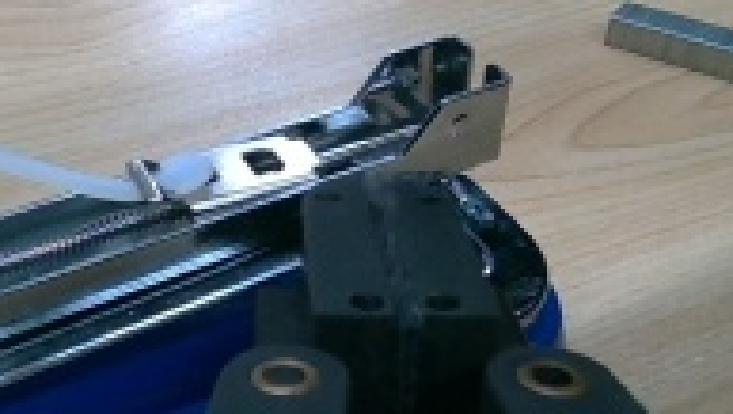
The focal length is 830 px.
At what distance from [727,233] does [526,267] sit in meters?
0.072

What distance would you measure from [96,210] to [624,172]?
11.8 cm

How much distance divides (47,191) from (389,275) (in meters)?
0.100

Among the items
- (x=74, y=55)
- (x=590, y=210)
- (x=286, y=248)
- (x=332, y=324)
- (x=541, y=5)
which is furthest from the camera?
(x=541, y=5)

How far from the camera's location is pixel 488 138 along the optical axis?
10.6 centimetres

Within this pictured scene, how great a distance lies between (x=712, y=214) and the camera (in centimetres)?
16.5

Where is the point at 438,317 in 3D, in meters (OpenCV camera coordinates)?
(0.006, 0.010, 0.075)

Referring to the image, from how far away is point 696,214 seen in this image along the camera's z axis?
0.539 ft

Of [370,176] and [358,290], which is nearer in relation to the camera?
[358,290]

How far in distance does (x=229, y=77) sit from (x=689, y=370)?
4.67 inches

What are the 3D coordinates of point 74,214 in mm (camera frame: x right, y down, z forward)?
(-33, 1, 91)

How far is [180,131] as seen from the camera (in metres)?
0.177

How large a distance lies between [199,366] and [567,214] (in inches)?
3.64

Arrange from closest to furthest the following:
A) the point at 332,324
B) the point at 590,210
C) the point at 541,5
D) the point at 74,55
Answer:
the point at 332,324, the point at 590,210, the point at 74,55, the point at 541,5

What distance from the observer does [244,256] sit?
0.094 m

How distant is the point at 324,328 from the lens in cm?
7.5

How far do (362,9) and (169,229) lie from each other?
0.153 m

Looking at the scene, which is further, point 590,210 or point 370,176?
point 590,210

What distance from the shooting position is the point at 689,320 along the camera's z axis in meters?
0.141

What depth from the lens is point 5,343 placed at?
8.2cm

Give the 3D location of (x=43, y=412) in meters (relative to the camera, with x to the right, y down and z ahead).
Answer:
(-0.034, 0.021, 0.083)

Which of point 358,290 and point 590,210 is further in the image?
point 590,210

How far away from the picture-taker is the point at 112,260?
8.7cm
